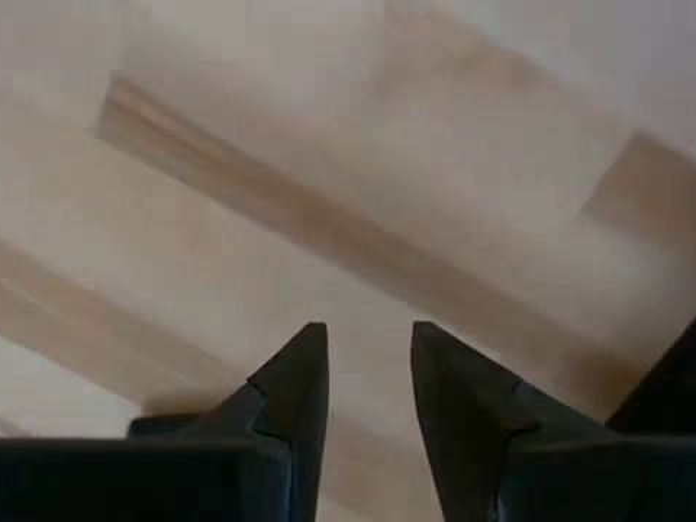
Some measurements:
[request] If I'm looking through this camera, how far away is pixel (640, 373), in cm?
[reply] 17.8
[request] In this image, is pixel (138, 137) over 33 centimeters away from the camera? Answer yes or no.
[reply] no
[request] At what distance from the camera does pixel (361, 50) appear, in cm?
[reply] 14.8
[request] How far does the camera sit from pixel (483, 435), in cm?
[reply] 6.8
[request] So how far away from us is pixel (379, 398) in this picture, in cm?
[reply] 18.1
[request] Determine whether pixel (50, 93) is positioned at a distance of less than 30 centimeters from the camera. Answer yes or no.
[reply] yes
